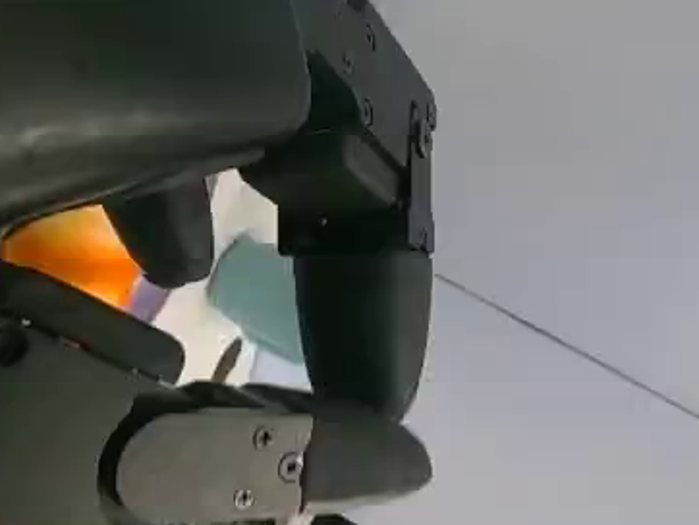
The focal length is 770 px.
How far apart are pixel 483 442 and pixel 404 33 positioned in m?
0.402

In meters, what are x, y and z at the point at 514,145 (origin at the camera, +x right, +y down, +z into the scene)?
(0.129, -0.091, 0.610)

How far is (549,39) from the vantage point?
56.3 centimetres

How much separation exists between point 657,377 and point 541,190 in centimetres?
18.8

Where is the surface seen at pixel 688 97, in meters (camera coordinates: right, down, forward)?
(0.231, -0.112, 0.535)

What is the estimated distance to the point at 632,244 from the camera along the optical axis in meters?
0.598

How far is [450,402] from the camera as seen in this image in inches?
29.93

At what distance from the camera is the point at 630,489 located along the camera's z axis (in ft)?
2.299

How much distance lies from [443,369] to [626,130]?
11.52 inches

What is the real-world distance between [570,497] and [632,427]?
114 mm

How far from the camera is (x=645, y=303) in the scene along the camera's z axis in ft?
2.016

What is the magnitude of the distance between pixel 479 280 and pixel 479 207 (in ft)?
0.232

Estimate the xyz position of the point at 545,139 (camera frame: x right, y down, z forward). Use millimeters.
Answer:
(149, -93, 596)

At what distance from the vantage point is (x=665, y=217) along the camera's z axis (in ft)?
1.892

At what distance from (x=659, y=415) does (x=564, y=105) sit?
28.2 centimetres

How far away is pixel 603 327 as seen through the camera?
64.1 cm

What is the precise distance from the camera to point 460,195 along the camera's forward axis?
653 mm

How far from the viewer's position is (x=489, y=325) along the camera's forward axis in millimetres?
698
